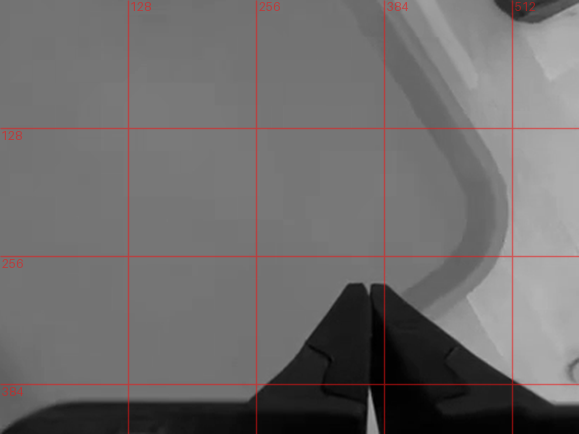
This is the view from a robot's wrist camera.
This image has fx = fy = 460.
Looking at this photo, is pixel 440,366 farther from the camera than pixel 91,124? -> No.
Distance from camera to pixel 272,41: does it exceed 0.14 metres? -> Yes.
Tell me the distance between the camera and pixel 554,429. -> The depth at pixel 554,429 is 0.032 metres.
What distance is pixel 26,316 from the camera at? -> Pixel 26,316 has a depth from the camera of 0.320 metres.
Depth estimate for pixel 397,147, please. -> The image puts pixel 397,147 at a depth of 0.332 metres.
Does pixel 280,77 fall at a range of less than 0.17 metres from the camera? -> No.
